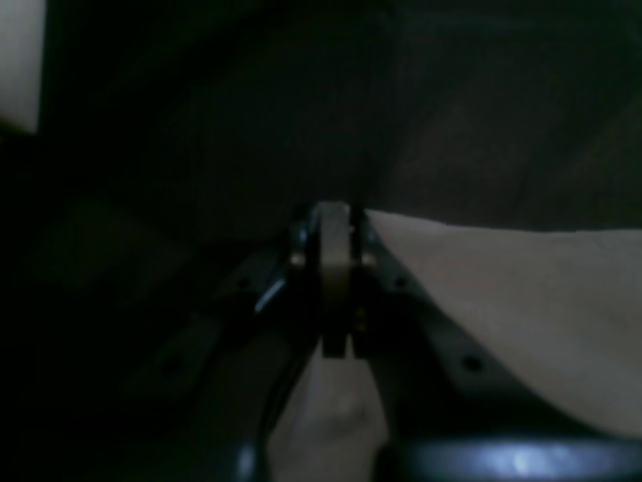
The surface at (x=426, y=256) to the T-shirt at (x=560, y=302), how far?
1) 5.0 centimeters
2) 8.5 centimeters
2) 8.5 centimeters

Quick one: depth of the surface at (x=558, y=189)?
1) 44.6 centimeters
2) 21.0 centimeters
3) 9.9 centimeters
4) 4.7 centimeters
2) 21.0 centimeters

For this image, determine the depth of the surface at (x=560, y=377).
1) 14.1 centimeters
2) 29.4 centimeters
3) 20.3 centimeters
3) 20.3 centimeters

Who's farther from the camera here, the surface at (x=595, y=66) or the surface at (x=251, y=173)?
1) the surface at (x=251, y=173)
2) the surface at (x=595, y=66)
2) the surface at (x=595, y=66)

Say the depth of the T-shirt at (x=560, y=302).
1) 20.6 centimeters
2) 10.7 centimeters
1) 20.6 centimeters

